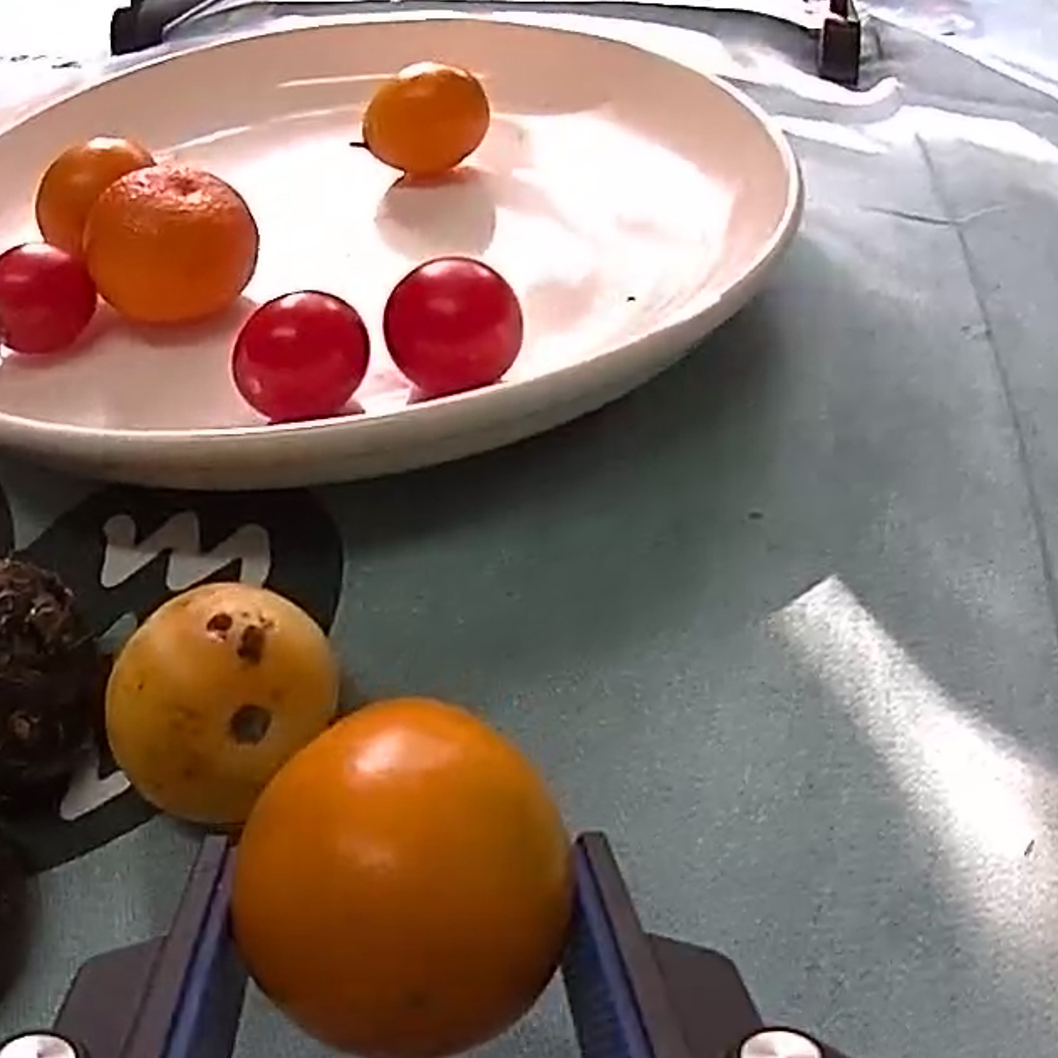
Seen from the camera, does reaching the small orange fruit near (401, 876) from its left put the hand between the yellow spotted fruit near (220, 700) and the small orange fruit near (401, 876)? Yes
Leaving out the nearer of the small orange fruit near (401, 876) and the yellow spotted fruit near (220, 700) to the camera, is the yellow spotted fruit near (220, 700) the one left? Yes
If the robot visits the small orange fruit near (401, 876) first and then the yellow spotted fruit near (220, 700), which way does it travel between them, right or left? Left
